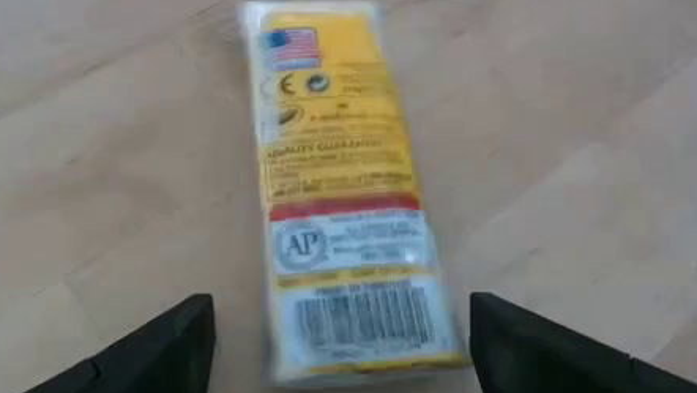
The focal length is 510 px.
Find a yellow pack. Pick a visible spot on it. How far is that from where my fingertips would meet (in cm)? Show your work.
Where the fingertips would meet: at (336, 310), depth ≈ 11.0 cm
Yellow pack: at (344, 191), depth ≈ 10.1 cm
Forward = object depth − fingertip depth = 10.1 − 11.0 = -0.9 cm
Right of the fingertips ≈ 0.1 cm
Down from the fingertips ≈ -2.5 cm
Total distance = √(forward² + right² + down²) = √((-0.9)² + 0.1² + (-2.5)²) = 2.7 cm
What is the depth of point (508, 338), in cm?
8.8
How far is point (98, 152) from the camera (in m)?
0.12
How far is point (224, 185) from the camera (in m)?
0.12
